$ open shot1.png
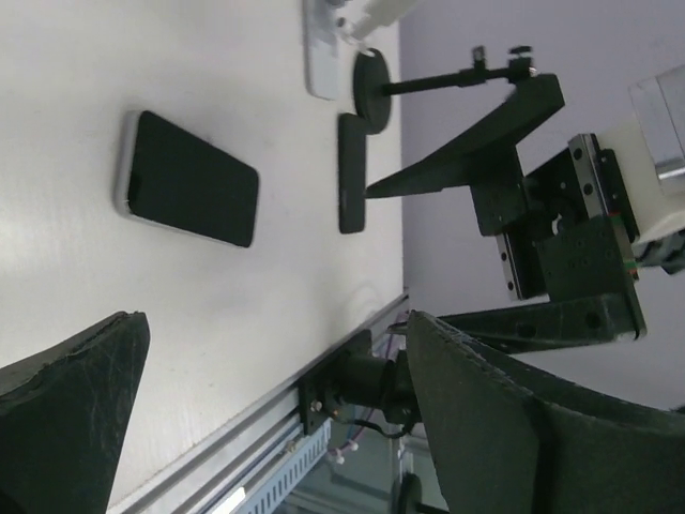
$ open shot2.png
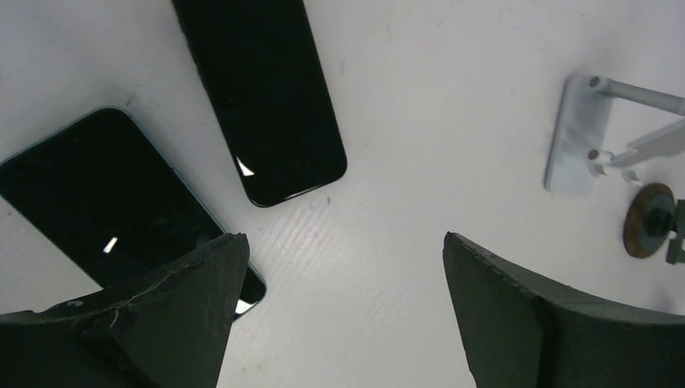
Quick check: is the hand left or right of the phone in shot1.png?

right

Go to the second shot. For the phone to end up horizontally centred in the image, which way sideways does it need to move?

right

